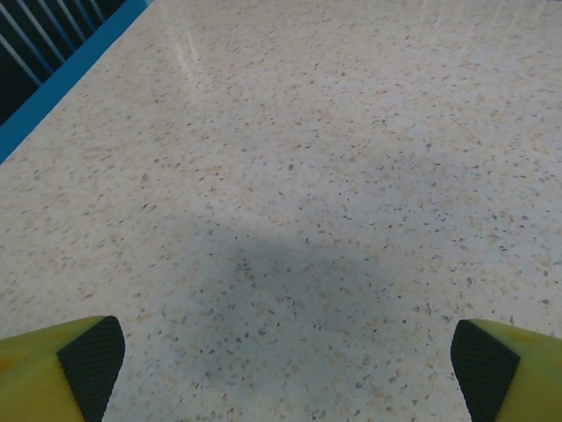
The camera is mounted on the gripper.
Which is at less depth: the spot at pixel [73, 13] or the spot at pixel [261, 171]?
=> the spot at pixel [261, 171]
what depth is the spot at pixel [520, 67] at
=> 10.5 inches
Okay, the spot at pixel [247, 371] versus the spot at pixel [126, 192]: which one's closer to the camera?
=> the spot at pixel [247, 371]
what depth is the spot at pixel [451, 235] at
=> 7.8 inches
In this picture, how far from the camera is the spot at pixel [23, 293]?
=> 8.1 inches
